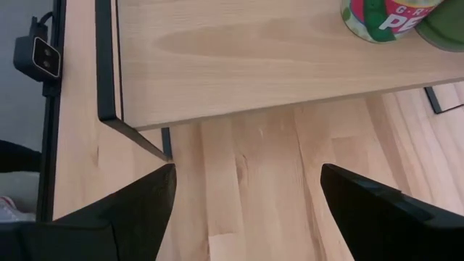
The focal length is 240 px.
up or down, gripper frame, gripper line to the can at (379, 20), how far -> up 7.3 cm
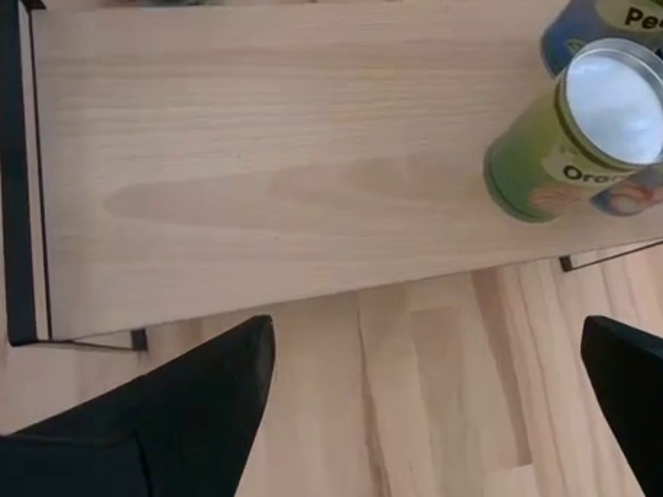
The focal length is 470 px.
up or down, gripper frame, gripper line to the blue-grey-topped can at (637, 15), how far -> up 9.0 cm
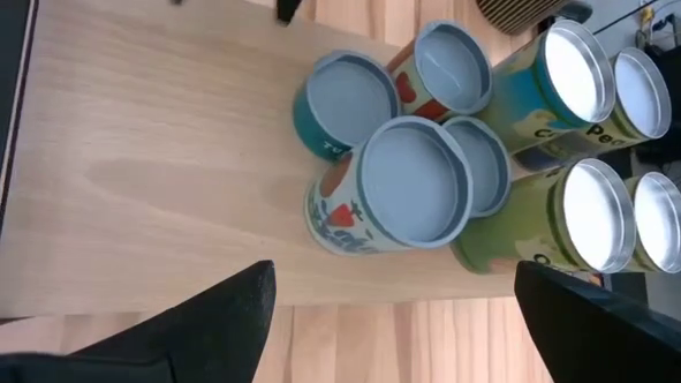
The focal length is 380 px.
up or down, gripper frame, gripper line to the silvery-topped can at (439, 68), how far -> up 5.6 cm
